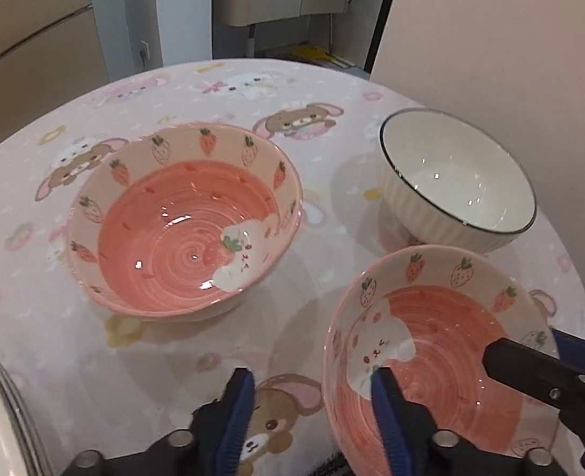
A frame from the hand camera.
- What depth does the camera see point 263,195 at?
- Maybe 0.189 meters.
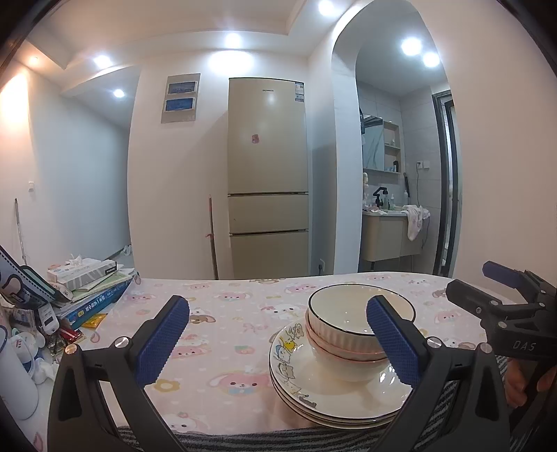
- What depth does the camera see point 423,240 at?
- Maybe 1.799 meters.
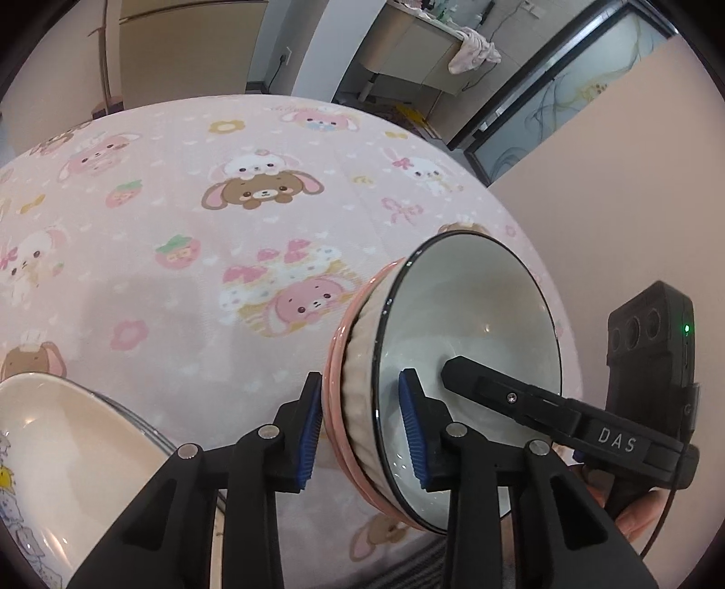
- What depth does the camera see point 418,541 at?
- Maybe 0.148 meters.
